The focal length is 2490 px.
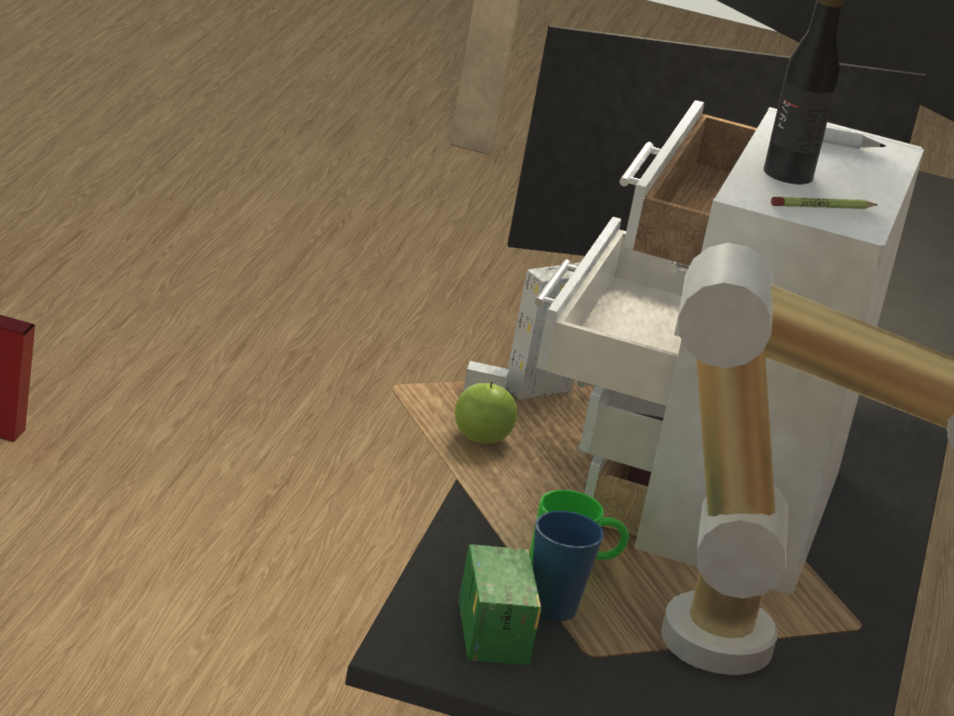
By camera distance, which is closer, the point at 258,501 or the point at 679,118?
the point at 679,118

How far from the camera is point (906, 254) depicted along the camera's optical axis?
13.095 ft

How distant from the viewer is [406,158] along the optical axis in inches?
240.13

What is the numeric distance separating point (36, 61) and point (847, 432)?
11.631 feet

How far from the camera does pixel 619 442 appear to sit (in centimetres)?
299.3

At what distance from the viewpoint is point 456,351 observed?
5216mm

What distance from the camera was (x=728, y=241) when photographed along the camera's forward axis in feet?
9.294

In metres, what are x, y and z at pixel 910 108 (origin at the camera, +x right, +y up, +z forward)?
(0.588, 0.338, 3.376)

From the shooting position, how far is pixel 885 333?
273.0 centimetres

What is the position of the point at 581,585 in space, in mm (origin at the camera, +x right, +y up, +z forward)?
(119, -259, 2836)

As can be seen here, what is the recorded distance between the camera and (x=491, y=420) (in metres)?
3.155

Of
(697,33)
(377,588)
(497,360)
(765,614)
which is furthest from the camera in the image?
(697,33)

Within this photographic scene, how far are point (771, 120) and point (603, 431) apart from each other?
0.446 meters

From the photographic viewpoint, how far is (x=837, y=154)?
9.889 feet

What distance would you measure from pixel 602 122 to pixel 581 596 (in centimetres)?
77.1

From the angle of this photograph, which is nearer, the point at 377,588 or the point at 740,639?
the point at 740,639

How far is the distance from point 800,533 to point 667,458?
0.594 feet
